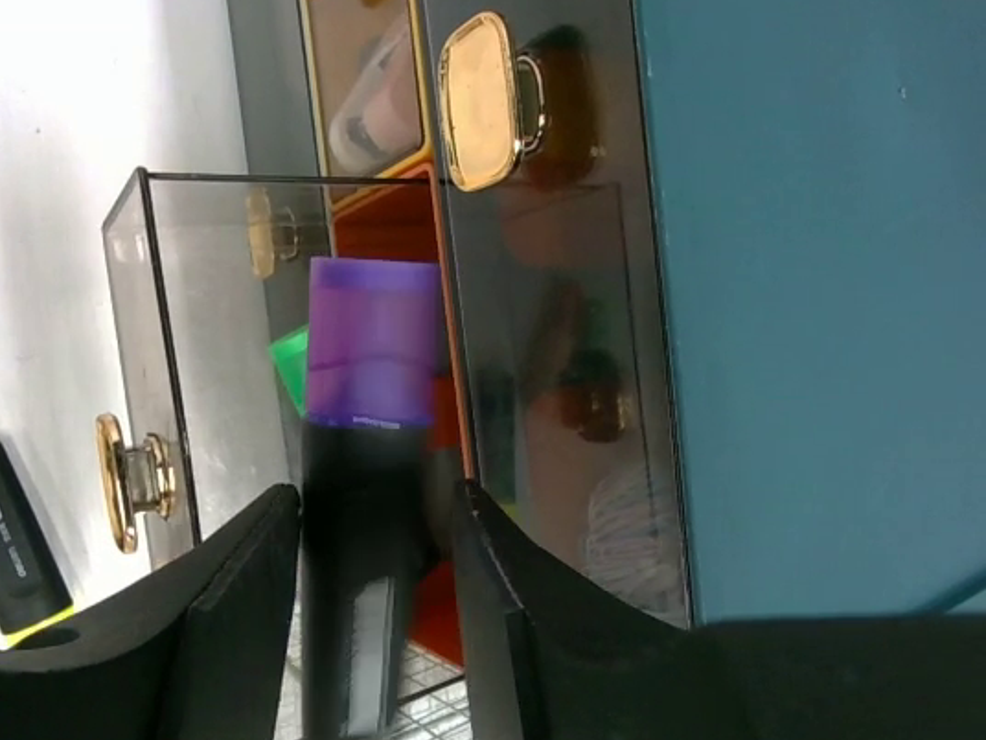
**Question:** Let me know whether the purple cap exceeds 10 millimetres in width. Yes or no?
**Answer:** Yes

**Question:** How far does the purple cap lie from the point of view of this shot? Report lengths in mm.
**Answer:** About 136 millimetres

